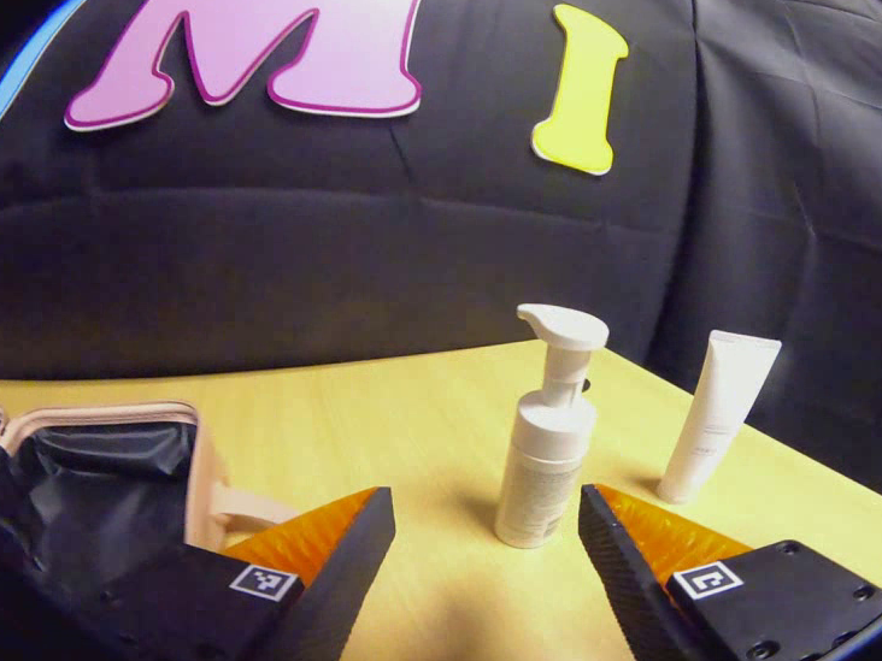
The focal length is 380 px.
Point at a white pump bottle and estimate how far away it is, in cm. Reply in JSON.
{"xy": [552, 428], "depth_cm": 19.7}
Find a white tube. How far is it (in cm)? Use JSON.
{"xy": [740, 355], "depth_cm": 22.6}
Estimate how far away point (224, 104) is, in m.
0.236
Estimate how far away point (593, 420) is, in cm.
20.7
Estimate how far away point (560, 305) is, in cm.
58.8
